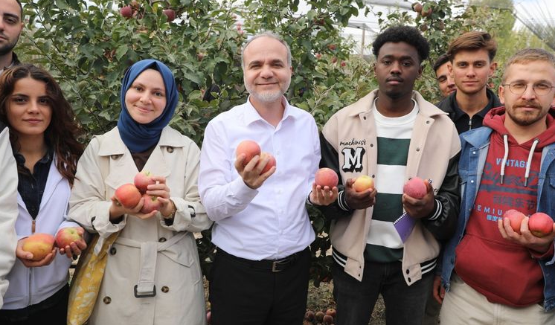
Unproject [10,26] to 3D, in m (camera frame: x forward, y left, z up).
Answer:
(2.64, 1.53, 0.78)

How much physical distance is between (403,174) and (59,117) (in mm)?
1769

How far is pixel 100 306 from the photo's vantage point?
220 cm

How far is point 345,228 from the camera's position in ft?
8.14

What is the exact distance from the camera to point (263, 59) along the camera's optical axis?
234 cm

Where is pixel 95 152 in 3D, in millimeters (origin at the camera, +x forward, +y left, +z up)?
(2246, 885, 47)

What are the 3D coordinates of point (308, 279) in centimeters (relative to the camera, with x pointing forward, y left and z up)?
(245, -16, -62)

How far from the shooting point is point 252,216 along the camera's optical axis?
2268 mm

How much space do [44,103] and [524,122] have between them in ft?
7.62

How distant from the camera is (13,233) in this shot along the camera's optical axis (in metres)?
1.97

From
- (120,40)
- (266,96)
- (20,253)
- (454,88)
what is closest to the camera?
(20,253)

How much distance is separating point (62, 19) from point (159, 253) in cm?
166

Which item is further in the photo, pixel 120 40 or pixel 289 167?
pixel 120 40

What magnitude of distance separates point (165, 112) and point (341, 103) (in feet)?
4.03

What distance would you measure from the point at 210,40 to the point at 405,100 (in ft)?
4.33

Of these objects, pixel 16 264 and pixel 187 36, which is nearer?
pixel 16 264

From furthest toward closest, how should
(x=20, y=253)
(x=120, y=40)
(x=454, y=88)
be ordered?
(x=454, y=88) > (x=120, y=40) > (x=20, y=253)

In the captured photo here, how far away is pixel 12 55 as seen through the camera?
2.75 meters

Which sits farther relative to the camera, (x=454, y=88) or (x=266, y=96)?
(x=454, y=88)

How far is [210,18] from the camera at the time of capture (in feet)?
10.2

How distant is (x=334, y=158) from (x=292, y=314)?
852mm

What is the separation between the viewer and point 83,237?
2.20 m

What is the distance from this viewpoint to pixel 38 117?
2.21m
